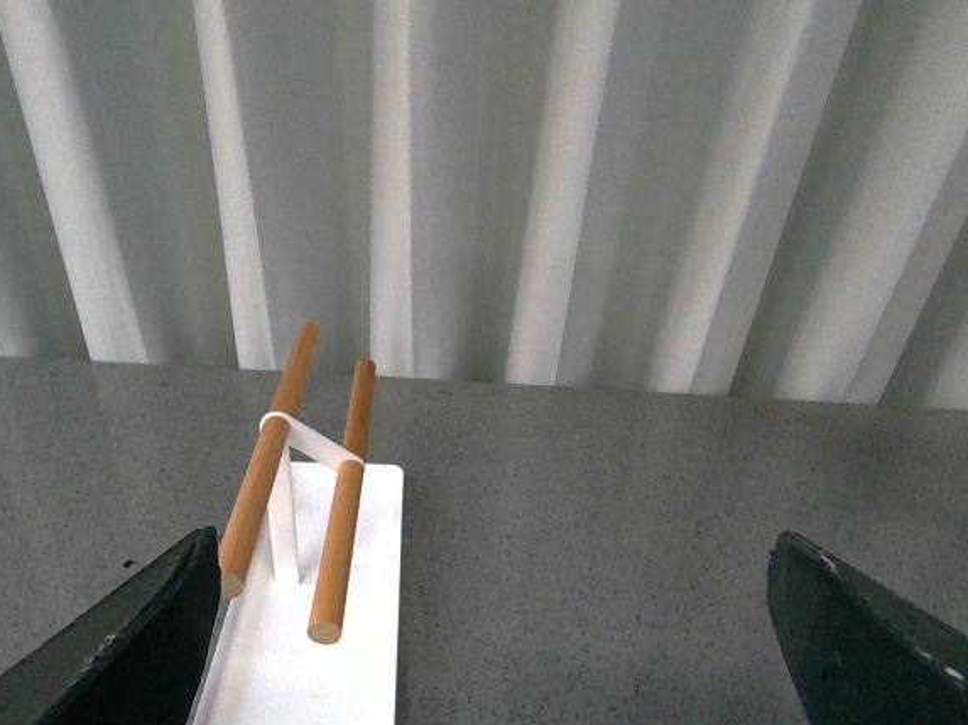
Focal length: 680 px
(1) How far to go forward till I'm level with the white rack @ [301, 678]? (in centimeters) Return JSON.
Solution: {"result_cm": 18}
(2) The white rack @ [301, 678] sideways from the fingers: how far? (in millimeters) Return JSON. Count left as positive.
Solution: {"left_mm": 82}
